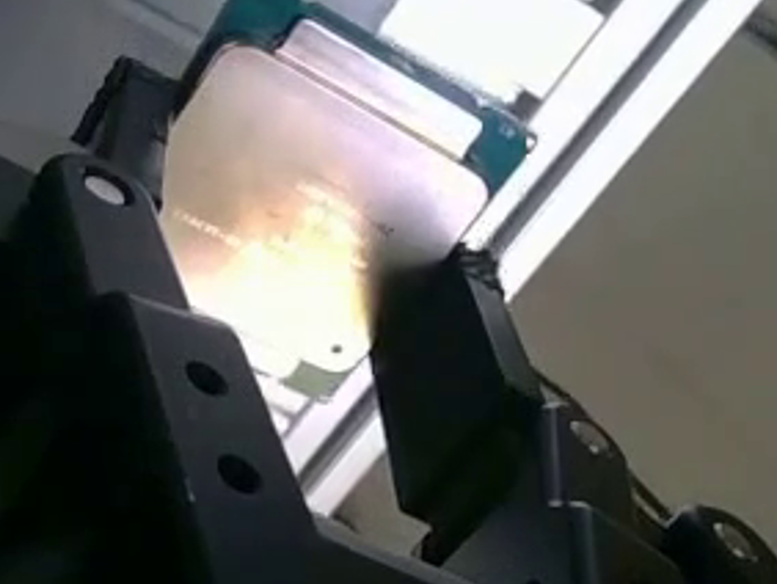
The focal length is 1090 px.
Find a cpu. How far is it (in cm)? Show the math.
Position in the image: (315, 196)
Edge pixels: (183, 94), (398, 266)
Apparent size = √((398 - 183)² + (266 - 94)²) = 275 px
True size ≈ 3.6 cm
Depth = focal length × true size / apparent size = 1090 × 3.6 / 275 = 14.3 cm
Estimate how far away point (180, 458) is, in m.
0.075
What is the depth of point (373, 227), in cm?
13.7
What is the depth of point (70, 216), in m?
0.098
